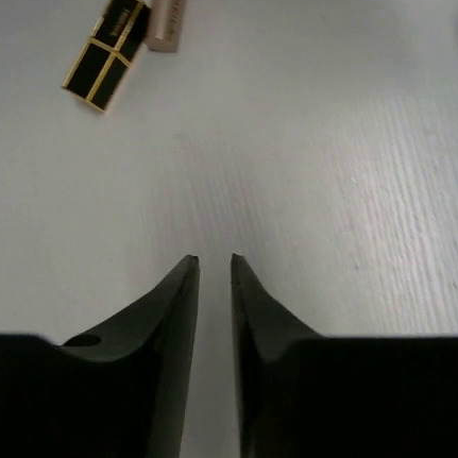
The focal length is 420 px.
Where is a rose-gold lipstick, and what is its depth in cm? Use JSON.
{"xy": [162, 9], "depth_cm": 26.1}
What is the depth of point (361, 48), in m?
0.250
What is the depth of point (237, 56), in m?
0.267
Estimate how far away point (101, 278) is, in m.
0.277
